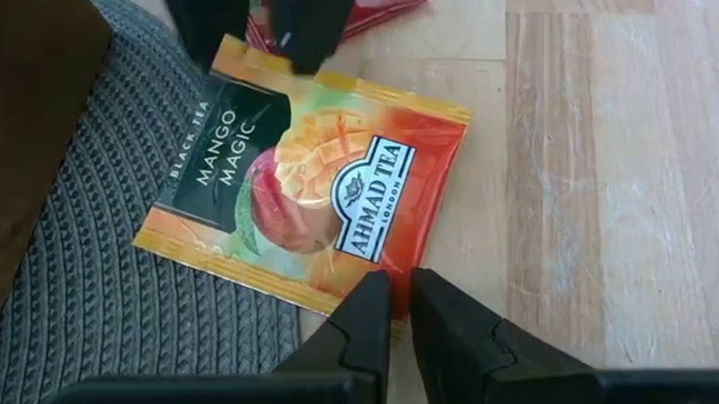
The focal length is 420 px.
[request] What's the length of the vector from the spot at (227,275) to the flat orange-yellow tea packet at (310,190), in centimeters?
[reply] 2.9 centimeters
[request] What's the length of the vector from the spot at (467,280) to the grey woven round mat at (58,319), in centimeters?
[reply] 10.6 centimeters
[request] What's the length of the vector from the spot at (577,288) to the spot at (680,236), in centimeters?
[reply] 3.0 centimeters
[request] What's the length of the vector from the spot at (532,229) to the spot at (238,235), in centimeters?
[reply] 7.2 centimeters
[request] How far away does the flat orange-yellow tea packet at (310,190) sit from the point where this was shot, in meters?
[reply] 0.104 meters
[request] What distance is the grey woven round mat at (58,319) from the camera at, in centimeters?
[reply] 10.8 centimeters
